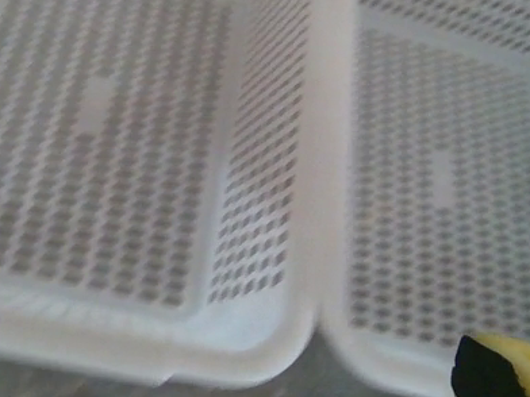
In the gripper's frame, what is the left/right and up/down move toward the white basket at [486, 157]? right by 23.1cm / down by 10.6cm
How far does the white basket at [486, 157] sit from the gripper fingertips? about 40.6cm
